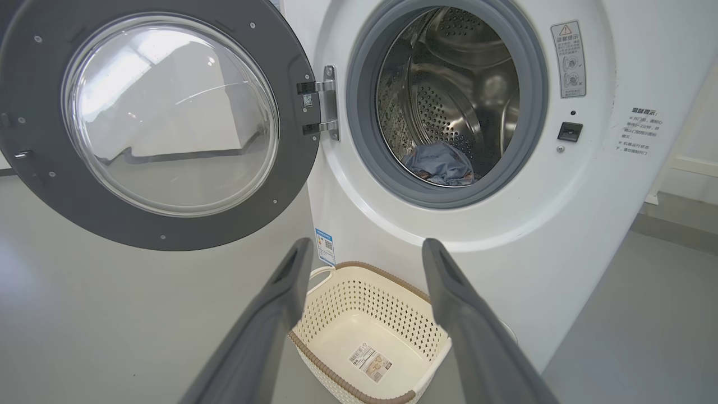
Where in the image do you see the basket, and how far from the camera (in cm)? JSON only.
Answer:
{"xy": [364, 336], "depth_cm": 56.6}

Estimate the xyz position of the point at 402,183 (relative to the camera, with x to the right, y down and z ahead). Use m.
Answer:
(0.082, -0.030, 0.506)

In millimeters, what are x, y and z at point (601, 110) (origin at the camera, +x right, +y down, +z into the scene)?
(257, -94, 283)

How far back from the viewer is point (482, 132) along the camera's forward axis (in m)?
0.629

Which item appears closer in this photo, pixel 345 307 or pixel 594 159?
pixel 594 159

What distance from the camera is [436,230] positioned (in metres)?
0.492

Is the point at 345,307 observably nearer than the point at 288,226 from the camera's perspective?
Yes

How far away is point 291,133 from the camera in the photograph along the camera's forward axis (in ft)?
1.597

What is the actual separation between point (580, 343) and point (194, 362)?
757mm

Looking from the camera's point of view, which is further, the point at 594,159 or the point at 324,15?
the point at 324,15

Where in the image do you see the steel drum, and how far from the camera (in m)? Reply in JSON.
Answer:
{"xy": [449, 96], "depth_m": 0.638}

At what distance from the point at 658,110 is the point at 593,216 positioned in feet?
0.403

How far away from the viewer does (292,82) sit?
0.455m

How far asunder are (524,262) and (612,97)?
22.7cm

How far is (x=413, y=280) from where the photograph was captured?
21.39 inches

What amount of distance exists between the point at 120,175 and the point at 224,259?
476 mm

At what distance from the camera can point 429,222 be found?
1.627ft

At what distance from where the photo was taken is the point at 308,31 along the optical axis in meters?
0.483

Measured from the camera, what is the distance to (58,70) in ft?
1.016
